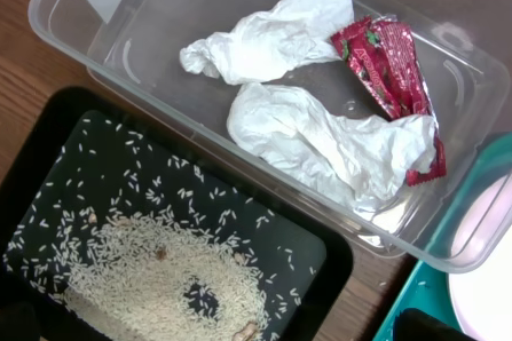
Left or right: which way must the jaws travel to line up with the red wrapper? Right.
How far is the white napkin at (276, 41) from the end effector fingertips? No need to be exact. 25 cm.
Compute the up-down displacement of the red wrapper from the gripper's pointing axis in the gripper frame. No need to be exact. 5 cm up.
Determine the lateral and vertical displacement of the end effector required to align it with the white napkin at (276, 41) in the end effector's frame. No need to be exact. 5 cm right; 5 cm up.
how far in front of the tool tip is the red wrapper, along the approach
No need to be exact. 23 cm.
